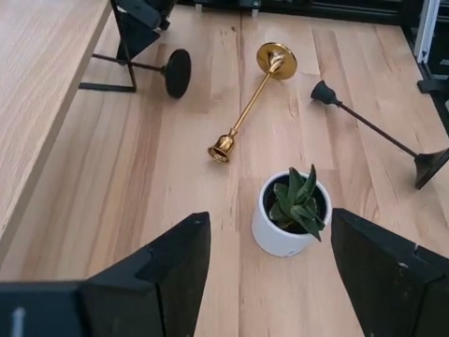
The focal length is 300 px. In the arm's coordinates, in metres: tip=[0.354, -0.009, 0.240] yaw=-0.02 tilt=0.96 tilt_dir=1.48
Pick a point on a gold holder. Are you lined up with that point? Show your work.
Gold holder: at (277, 62)
Going straight down, the gripper lands at: (234, 326)
Error right in the picture: about 0.055 m
Error up in the picture: about 0.354 m
Picture right, in the arm's axes = (cos(yaw), sin(yaw)) = (cos(-0.02), sin(-0.02)) = (1.000, -0.020)
Picture up, in the arm's axes = (-sin(yaw), cos(yaw)) = (0.020, 1.000)
Move = error right * picture right + error up * picture up = 0.055 * (1.000, -0.020) + 0.354 * (0.020, 1.000) = (0.062, 0.353) m
Goal = tip + move = (0.354, -0.009) + (0.062, 0.353) = (0.416, 0.344) m
Distance to move = sqrt(0.062^2 + 0.353^2) = 0.358 m
Lined up (within 0.02 m)? 0.358 >= 0.02, so no
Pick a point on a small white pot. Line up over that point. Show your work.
Small white pot: at (283, 243)
Going straight down, the gripper lands at: (234, 326)
Error right in the picture: about 0.047 m
Error up in the picture: about 0.071 m
Picture right, in the arm's axes = (cos(yaw), sin(yaw)) = (cos(-0.02), sin(-0.02)) = (1.000, -0.020)
Picture up, in the arm's axes = (-sin(yaw), cos(yaw)) = (0.020, 1.000)
Move = error right * picture right + error up * picture up = 0.047 * (1.000, -0.020) + 0.071 * (0.020, 1.000) = (0.048, 0.070) m
Goal = tip + move = (0.354, -0.009) + (0.048, 0.070) = (0.402, 0.061) m
Distance to move = sqrt(0.048^2 + 0.070^2) = 0.085 m
Lined up already (within 0.02 m)? 0.085 >= 0.02, so no
